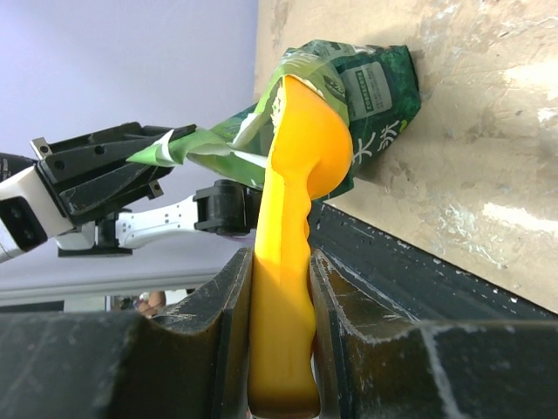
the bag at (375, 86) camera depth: 30.5 centimetres
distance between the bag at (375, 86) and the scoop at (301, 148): 16.9 centimetres
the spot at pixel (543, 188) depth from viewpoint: 22.3 centimetres
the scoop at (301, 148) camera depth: 17.5 centimetres
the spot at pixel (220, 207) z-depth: 53.7 centimetres
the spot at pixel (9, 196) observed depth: 26.1 centimetres
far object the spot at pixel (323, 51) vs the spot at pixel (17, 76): the spot at pixel (17, 76)
